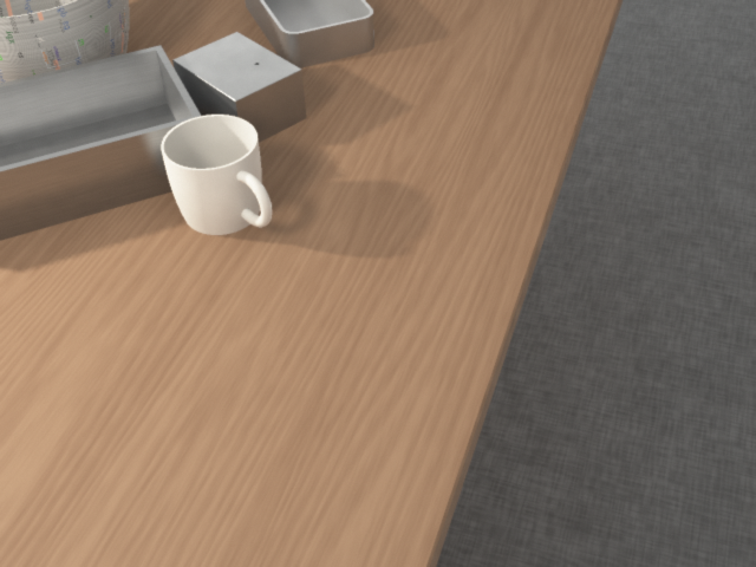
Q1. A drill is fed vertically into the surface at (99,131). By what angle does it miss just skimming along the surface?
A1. Approx. 90 degrees

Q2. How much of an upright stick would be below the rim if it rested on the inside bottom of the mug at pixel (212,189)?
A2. Approx. 3.0 inches

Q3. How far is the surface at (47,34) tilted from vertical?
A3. Approx. 3 degrees

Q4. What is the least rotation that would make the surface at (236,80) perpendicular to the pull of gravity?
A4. Approx. 0 degrees

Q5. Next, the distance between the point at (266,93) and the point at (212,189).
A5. Approx. 6.6 inches

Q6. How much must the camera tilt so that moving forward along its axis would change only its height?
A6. Approx. 46 degrees

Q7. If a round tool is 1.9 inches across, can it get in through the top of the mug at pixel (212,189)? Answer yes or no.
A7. Yes

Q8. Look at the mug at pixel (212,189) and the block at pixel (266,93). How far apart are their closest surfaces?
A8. Approx. 2.1 inches

